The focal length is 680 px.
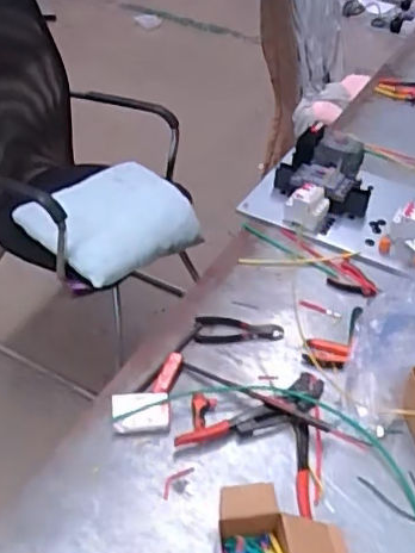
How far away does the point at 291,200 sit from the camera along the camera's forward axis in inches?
56.67

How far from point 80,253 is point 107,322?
391mm

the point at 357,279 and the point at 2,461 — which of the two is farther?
the point at 2,461

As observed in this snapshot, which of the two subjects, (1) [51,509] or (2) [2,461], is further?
(2) [2,461]

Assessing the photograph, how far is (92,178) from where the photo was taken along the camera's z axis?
1.779 meters

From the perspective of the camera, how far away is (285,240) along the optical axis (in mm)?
1415

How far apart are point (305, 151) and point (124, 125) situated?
553 millimetres

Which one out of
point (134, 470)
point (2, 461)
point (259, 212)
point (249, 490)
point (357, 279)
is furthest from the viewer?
point (2, 461)

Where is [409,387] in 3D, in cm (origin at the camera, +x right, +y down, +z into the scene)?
(32.0, 17.5, 108.1)

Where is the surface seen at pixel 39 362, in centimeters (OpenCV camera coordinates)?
(-44.8, 22.7, 192.5)

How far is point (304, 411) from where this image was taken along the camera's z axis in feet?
3.603

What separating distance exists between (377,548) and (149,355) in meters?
0.465

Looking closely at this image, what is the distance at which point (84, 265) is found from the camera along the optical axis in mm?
1590

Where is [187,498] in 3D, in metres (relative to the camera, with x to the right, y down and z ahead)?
(-0.025, 0.309, 1.009)

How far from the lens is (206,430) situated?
1079 mm

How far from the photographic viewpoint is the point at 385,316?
1.210 m

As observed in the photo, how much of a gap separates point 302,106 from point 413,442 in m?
1.350

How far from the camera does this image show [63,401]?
188.1 cm

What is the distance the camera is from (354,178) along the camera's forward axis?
5.015ft

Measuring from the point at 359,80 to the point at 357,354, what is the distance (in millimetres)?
1288

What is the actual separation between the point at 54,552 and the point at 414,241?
0.868 metres

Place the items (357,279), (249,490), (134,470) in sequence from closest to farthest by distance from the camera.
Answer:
(249,490) → (134,470) → (357,279)

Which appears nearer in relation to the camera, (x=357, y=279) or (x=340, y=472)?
(x=340, y=472)
